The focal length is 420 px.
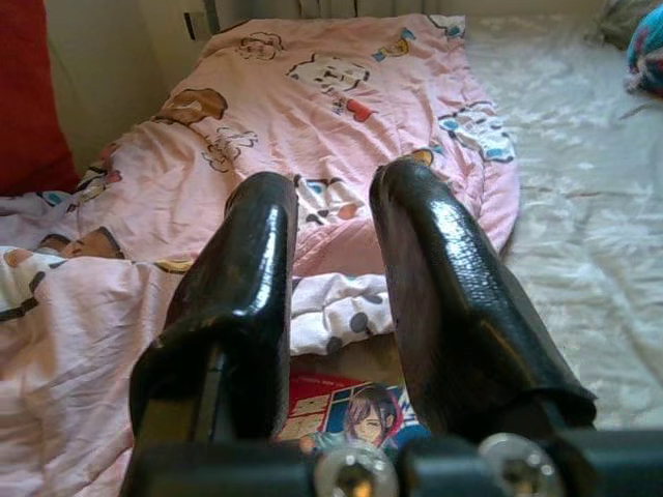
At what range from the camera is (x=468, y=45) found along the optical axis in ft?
3.55

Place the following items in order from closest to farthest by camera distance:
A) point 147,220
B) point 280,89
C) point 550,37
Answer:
1. point 147,220
2. point 280,89
3. point 550,37

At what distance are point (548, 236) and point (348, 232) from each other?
286 millimetres

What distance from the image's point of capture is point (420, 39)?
1044 millimetres

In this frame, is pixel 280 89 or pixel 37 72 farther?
pixel 280 89

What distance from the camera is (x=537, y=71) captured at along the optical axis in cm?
94.3

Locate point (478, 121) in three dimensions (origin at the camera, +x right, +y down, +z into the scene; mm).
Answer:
(282, -227, 772)

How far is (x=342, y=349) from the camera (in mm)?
437

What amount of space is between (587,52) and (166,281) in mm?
1103

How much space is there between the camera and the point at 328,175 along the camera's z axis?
0.66 m

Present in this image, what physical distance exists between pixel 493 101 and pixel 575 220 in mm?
369

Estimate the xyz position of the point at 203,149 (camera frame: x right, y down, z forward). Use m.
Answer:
(-0.218, -0.164, 0.731)

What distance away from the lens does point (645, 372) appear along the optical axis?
0.42m

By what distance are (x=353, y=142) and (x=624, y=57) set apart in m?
0.73

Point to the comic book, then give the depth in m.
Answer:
(356, 413), 0.387 m

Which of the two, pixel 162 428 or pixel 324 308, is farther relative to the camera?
pixel 324 308

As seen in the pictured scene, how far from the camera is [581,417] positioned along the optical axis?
0.07m

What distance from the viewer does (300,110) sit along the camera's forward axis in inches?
32.82
